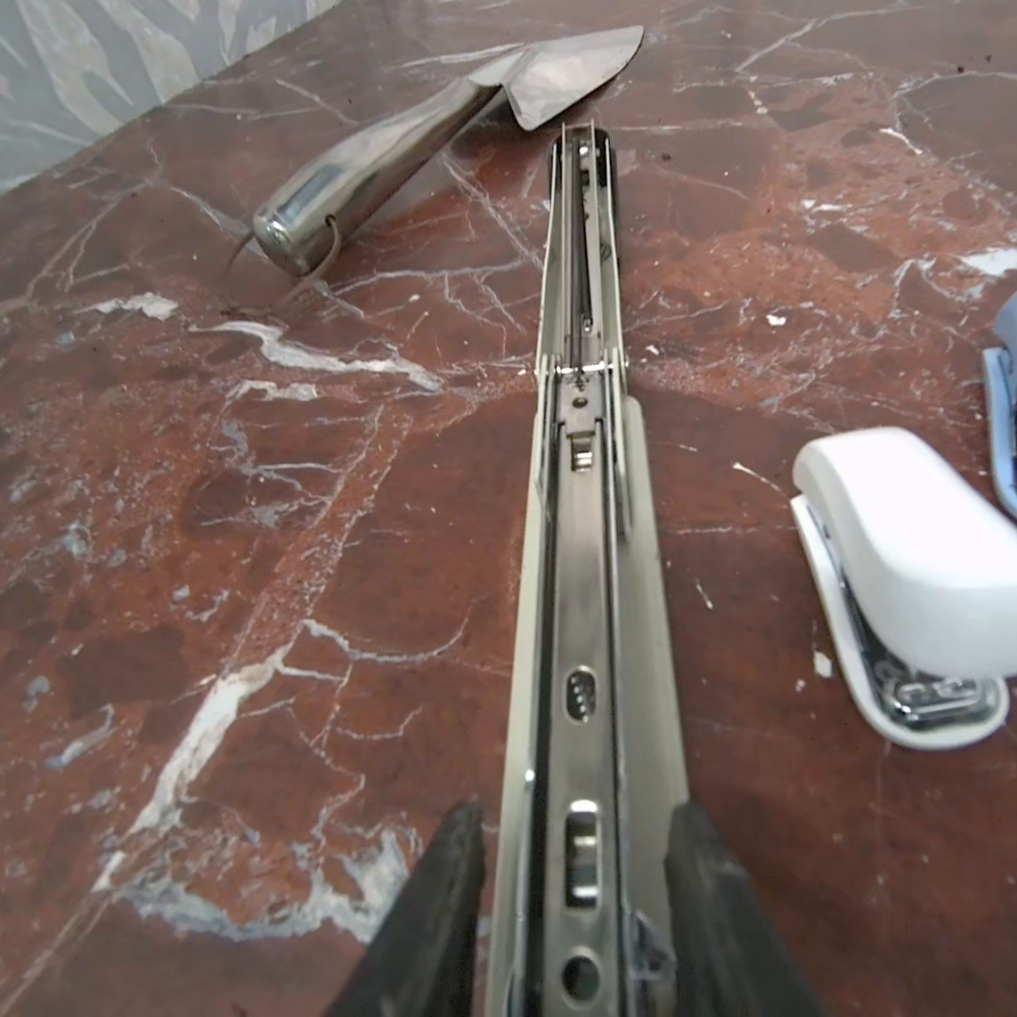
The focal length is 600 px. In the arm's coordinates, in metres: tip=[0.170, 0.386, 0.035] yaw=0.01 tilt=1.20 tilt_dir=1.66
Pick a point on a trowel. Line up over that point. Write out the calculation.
Trowel: at (440, 133)
Going straight down, the gripper lands at: (560, 831)
Offset right in the image ~ -0.057 m
Offset up in the image ~ 0.287 m
Image right, in the arm's axes = (cos(yaw), sin(yaw)) = (cos(0.01), sin(0.01)) = (1.000, 0.010)
Image up, in the arm's axes = (-sin(yaw), cos(yaw)) = (-0.010, 1.000)
Move = offset right * image right + offset up * image up = -0.057 * (1.000, 0.010) + 0.287 * (-0.010, 1.000) = (-0.060, 0.286) m
Goal = tip + move = (0.170, 0.386) + (-0.060, 0.286) = (0.110, 0.672) m
Length of the move = sqrt((-0.060)**2 + 0.286**2) = 0.292 m
Lined up before the move (within 0.02 m)? 0.292 >= 0.02, so no
